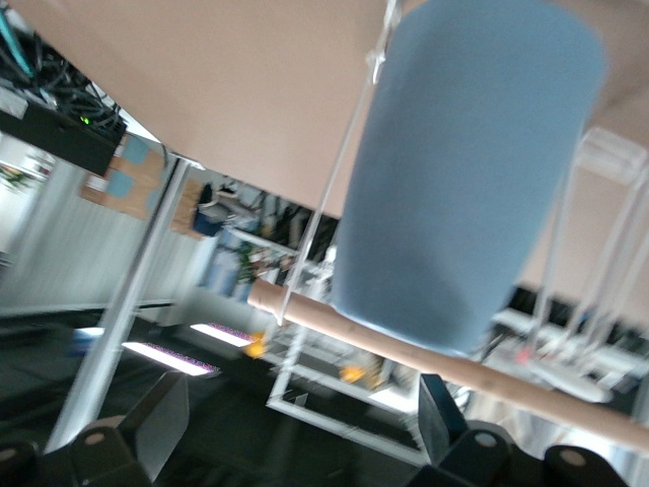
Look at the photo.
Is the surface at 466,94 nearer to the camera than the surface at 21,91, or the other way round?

The surface at 466,94.

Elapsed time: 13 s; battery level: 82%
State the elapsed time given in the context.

The elapsed time is 13 s.

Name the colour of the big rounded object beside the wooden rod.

Greyish blue

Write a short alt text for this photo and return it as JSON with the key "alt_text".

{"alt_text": "Tilted, blurry view of a rounded object beside a wooden rod, with a cluttered room behind"}

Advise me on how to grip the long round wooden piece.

Close the jaws across its width

